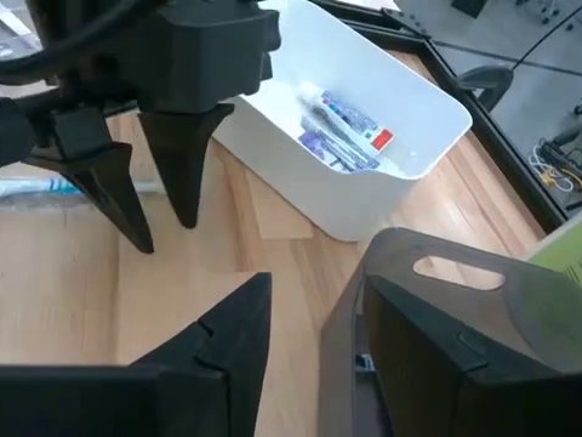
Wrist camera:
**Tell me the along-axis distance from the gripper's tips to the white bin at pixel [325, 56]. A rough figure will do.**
about 29 centimeters

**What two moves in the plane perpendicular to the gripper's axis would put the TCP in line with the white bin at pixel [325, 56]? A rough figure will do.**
right by 2 centimeters; up by 7 centimeters

